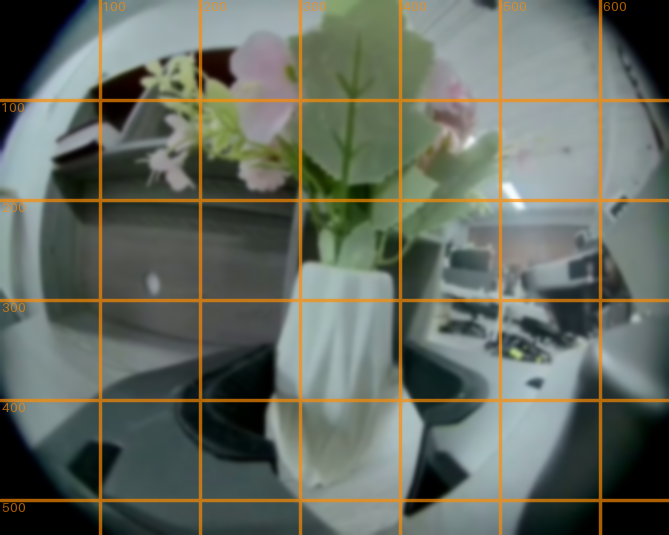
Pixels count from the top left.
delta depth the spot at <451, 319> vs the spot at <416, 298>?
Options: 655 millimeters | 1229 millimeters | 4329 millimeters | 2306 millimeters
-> 2306 millimeters
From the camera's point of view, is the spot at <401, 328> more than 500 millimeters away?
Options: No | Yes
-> No
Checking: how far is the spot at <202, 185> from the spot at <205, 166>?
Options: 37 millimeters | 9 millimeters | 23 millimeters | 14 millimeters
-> 37 millimeters
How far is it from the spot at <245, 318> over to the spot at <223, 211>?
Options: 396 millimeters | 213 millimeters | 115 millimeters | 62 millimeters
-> 213 millimeters
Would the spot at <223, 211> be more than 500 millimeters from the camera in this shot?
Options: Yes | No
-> No
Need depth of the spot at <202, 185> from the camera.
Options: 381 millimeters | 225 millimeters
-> 225 millimeters
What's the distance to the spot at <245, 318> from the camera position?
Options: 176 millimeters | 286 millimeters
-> 286 millimeters
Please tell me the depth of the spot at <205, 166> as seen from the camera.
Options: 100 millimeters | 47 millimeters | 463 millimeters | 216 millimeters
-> 216 millimeters
